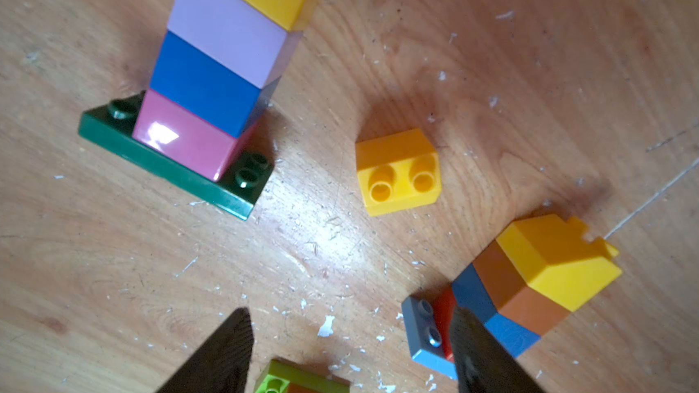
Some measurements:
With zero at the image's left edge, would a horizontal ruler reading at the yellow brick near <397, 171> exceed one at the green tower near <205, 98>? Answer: yes
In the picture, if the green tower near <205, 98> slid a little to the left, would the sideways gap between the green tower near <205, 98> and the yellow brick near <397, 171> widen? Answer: yes
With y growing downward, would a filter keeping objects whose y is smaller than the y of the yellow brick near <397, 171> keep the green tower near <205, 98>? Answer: yes
